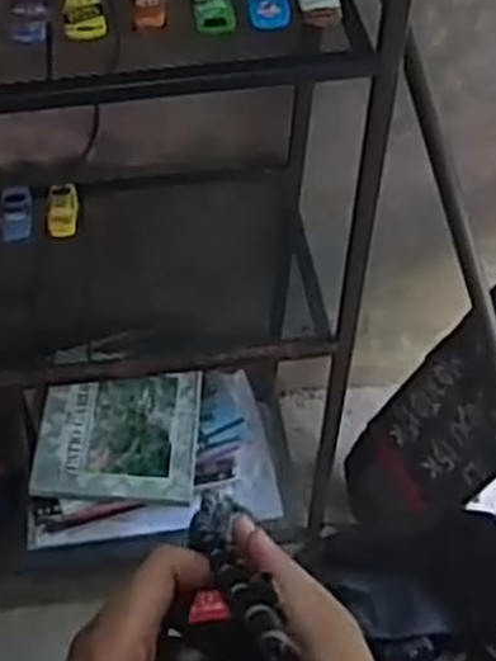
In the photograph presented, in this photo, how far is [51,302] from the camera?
1455 millimetres

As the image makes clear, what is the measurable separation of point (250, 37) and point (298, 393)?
2.842 feet

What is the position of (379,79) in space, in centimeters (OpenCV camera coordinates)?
(11.2, -21.6, 74.9)

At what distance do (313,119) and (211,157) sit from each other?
0.15 m

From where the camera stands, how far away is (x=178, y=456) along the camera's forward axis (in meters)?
1.34

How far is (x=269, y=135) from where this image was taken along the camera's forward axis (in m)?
1.15

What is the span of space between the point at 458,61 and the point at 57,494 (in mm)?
808

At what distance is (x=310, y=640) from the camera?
362 millimetres

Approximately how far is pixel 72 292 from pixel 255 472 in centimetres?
40.4

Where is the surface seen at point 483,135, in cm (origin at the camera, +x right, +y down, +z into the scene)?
(33.0, -27.9, 126.0)

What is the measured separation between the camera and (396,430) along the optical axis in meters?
1.61

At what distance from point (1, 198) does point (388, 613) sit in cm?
66.2

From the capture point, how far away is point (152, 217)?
1.30 m

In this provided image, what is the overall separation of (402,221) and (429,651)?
619 mm

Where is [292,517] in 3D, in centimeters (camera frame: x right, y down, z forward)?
(6.3, 27.9, 146.1)

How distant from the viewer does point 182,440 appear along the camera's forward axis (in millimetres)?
1356

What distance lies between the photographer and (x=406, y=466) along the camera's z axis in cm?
160.8

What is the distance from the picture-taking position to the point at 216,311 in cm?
149.1
